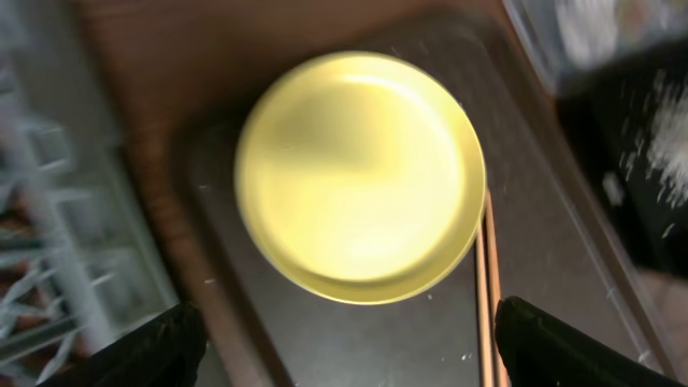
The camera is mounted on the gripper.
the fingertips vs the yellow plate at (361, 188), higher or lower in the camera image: lower
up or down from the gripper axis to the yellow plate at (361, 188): down
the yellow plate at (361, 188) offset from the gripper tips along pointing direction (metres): 0.177
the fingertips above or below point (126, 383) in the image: above
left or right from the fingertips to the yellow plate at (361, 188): right
